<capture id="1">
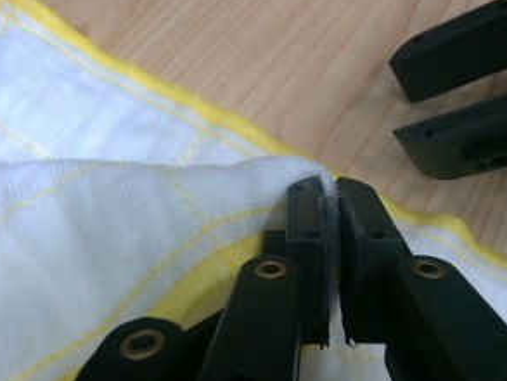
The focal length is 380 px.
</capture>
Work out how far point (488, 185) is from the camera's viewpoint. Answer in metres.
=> 0.129 m
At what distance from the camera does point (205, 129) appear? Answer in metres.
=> 0.139 m
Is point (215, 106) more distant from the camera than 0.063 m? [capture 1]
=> Yes
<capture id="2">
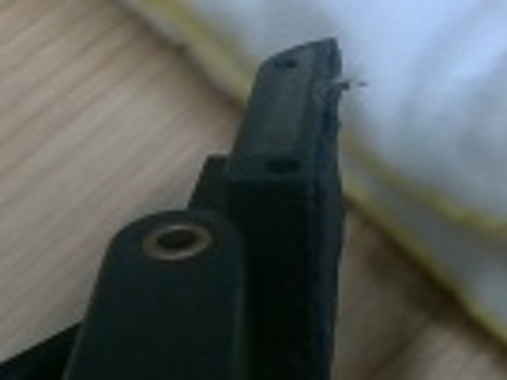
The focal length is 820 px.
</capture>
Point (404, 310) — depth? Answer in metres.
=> 0.124 m
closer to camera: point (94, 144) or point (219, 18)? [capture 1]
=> Point (94, 144)
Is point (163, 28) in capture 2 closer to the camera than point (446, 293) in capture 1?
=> No
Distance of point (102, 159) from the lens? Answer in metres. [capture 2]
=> 0.133 m
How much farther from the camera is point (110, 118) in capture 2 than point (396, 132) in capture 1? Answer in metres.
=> 0.023 m
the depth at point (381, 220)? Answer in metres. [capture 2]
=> 0.126 m
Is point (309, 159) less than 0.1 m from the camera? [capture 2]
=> Yes
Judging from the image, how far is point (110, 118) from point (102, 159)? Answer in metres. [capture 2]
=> 0.008 m
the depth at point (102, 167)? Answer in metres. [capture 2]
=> 0.132 m
